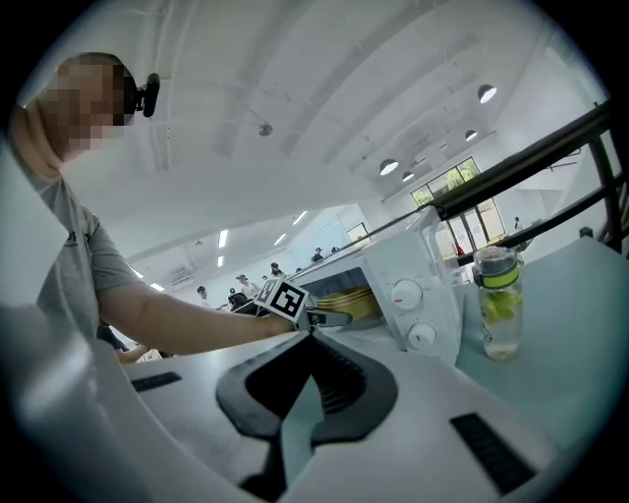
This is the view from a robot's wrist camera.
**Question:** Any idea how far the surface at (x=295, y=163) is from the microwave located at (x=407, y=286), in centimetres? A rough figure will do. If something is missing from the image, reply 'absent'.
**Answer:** 401

